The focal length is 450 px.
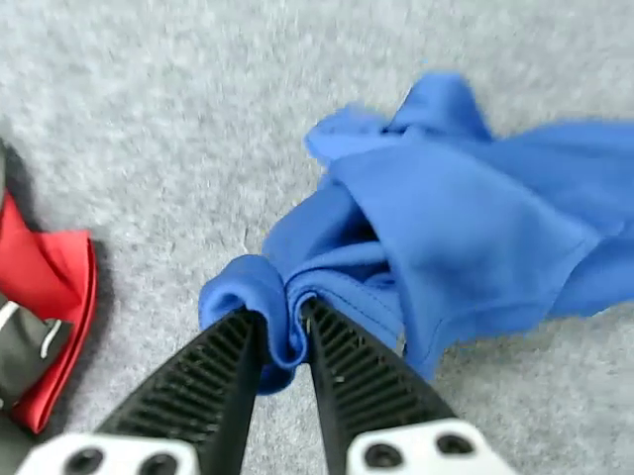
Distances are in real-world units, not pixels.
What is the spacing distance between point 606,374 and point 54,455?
0.315 meters

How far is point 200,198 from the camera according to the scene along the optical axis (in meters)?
0.286

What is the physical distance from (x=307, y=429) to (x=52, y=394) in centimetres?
14.8

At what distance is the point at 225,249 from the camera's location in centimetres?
28.2

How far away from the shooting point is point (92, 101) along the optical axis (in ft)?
0.960

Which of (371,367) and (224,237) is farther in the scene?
(224,237)

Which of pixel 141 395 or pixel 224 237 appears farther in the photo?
pixel 224 237

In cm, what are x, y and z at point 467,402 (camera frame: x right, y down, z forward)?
(9.9, 10.3, 27.4)

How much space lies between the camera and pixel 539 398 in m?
0.277

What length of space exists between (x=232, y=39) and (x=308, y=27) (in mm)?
52

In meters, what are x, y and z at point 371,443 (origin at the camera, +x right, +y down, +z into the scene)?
(0.011, 0.035, 0.074)

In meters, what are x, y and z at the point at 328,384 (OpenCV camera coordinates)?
(0.005, 0.032, 0.095)

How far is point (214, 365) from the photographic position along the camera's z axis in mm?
98

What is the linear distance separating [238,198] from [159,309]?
8.4 centimetres

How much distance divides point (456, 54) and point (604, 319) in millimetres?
197

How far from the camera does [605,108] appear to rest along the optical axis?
305 mm

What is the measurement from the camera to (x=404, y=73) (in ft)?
0.989

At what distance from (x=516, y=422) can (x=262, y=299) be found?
22.8cm

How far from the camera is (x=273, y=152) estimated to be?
291mm

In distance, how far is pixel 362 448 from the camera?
0.239 feet
